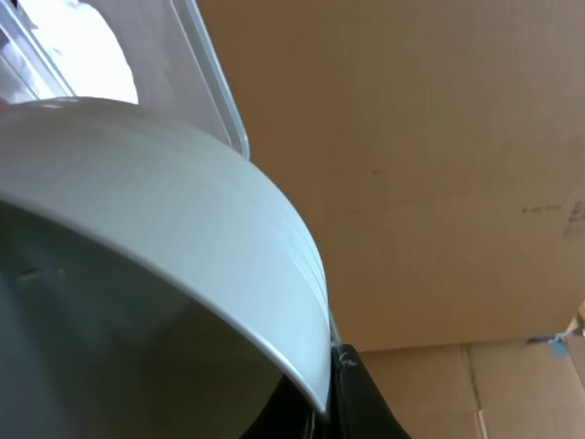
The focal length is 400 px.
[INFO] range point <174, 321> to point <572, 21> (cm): 62.3
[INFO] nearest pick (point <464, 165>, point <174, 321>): point <174, 321>
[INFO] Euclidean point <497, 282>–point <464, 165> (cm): 42.2
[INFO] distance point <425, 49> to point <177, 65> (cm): 36.3
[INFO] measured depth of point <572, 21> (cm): 49.3
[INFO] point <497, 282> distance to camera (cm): 94.9
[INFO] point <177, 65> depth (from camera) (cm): 34.5
